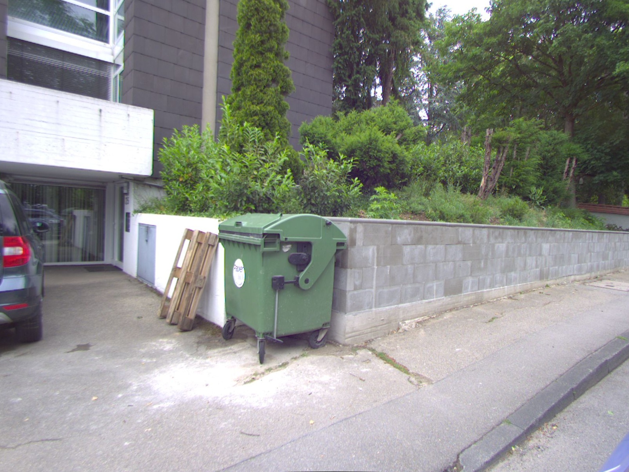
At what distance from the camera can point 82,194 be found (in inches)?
465

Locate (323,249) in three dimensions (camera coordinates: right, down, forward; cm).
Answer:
(9, 14, 405)

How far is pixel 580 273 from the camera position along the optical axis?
363 inches

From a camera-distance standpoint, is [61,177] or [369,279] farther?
[61,177]

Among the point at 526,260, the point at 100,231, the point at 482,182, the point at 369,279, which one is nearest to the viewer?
the point at 369,279

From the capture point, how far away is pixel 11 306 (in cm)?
383

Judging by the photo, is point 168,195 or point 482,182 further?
point 482,182

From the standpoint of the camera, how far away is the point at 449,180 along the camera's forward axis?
11.6m

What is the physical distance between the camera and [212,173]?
5.06 m

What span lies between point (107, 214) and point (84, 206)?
61 centimetres

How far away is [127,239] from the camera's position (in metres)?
8.91

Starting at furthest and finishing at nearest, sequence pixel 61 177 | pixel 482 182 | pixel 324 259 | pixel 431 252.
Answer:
pixel 482 182 → pixel 61 177 → pixel 431 252 → pixel 324 259

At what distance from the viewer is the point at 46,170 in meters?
8.20

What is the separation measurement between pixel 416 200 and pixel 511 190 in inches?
259

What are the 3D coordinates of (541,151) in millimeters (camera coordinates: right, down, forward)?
(8472, -3024, 14121)

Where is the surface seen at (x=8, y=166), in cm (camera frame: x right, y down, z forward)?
(-586, -129, 777)

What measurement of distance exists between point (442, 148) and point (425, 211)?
458 cm

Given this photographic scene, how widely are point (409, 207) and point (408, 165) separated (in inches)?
65.7

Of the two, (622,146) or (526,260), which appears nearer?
(526,260)

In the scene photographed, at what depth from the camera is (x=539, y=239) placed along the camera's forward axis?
7.63 meters

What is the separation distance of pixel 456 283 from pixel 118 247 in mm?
8281

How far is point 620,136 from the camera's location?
1646 cm

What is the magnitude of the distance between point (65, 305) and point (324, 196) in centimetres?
418
